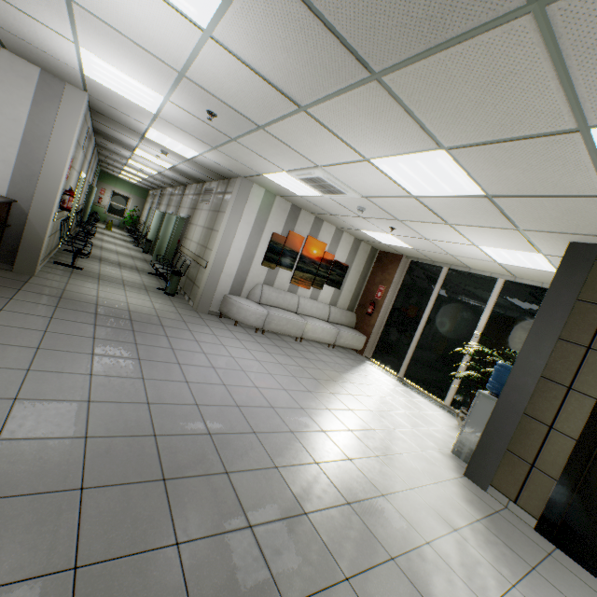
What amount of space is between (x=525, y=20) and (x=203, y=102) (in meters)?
3.36

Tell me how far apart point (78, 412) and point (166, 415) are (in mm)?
711

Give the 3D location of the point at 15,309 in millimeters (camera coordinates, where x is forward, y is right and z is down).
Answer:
(3883, -3683, 140)

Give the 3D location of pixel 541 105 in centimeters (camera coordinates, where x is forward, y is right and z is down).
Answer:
(190, 154, -122)

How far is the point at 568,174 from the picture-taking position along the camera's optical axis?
2463 mm

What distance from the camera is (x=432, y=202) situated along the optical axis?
413 centimetres

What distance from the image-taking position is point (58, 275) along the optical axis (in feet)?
19.3

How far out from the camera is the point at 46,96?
4.82 metres

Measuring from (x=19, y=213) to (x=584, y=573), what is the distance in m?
8.82

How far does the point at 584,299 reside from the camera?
3.48m

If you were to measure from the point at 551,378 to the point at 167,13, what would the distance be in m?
5.28

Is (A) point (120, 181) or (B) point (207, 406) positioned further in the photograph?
(A) point (120, 181)

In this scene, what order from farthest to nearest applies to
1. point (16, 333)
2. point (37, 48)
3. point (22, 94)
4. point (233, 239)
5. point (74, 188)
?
1. point (74, 188)
2. point (233, 239)
3. point (22, 94)
4. point (37, 48)
5. point (16, 333)

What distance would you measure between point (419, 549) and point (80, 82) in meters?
7.28

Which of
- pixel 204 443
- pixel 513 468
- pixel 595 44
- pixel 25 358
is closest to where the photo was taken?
pixel 595 44

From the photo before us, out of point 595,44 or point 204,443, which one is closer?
point 595,44

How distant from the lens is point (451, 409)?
22.5 ft

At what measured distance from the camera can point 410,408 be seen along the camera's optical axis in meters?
5.95

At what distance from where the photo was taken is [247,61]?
256cm

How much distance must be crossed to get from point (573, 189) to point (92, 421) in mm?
4591

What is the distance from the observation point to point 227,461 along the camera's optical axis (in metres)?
2.61

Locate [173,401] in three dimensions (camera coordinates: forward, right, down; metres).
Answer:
(3.17, -1.33, 1.10)

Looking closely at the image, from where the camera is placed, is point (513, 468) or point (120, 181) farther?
point (120, 181)
